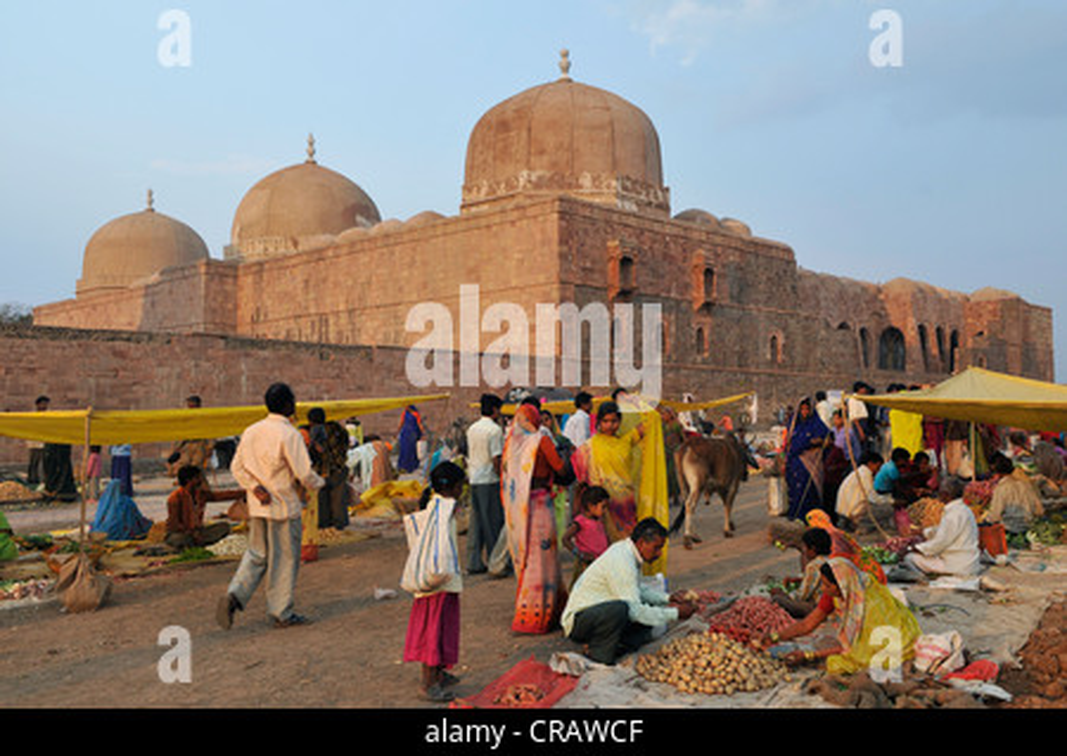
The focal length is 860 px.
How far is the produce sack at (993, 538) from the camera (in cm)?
782.4
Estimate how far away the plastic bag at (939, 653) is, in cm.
471.5
